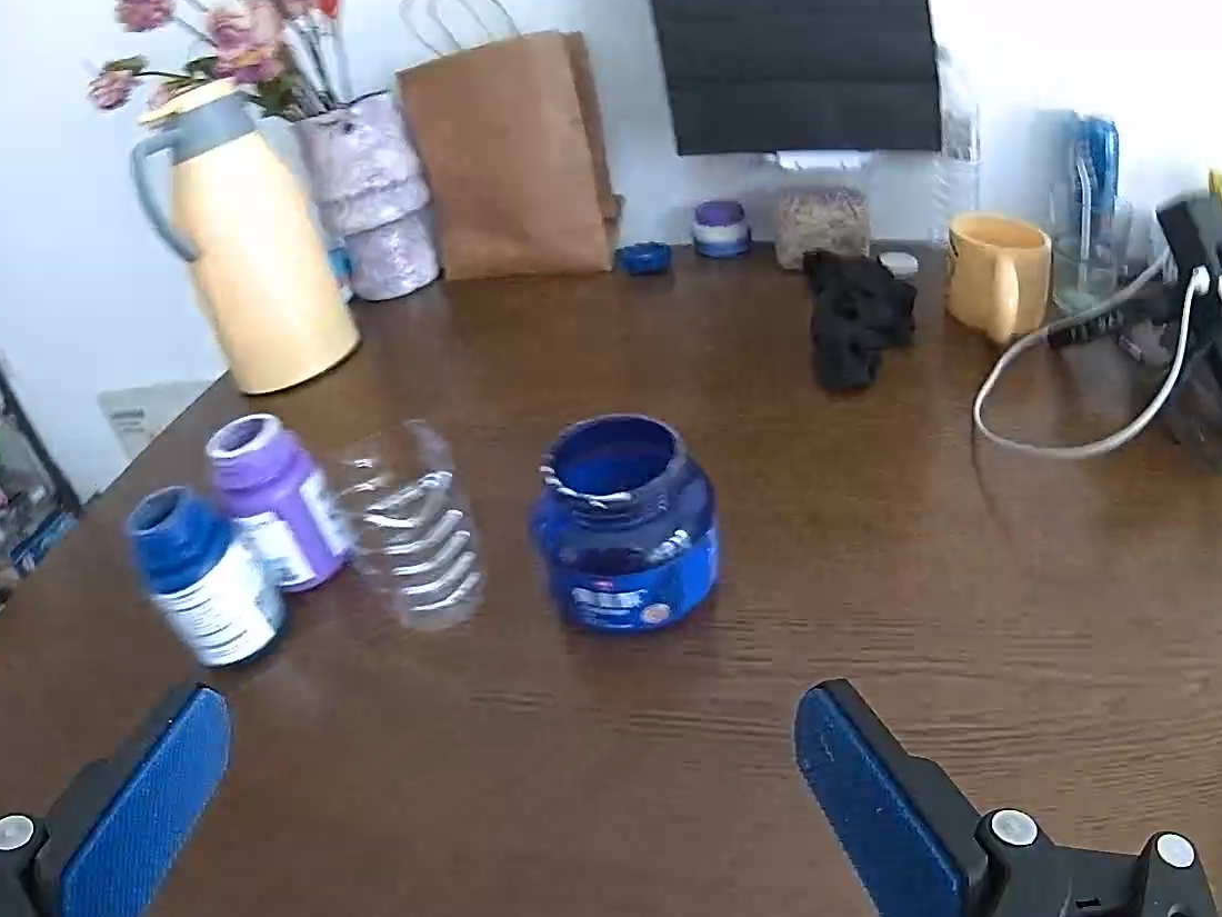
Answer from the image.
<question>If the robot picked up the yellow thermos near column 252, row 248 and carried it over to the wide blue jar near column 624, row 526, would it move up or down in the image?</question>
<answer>down</answer>
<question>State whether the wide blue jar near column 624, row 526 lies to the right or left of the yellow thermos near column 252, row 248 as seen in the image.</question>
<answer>right</answer>
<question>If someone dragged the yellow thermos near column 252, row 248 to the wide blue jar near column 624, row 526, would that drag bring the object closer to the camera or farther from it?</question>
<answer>closer</answer>
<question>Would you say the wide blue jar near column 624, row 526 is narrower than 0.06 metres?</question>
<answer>no</answer>
